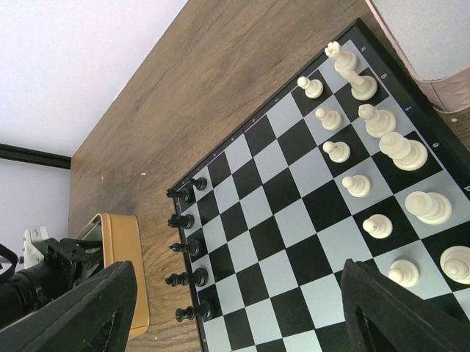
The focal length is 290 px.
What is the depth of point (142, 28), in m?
0.532
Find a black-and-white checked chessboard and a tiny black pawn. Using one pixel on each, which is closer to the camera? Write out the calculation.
Black-and-white checked chessboard: pixel (277, 226), depth ≈ 25.1 cm
Tiny black pawn: pixel (185, 221), depth ≈ 33.0 cm
Depths: 25.1 < 33.0
Closer: black-and-white checked chessboard
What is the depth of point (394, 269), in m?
0.176
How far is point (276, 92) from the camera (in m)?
0.280
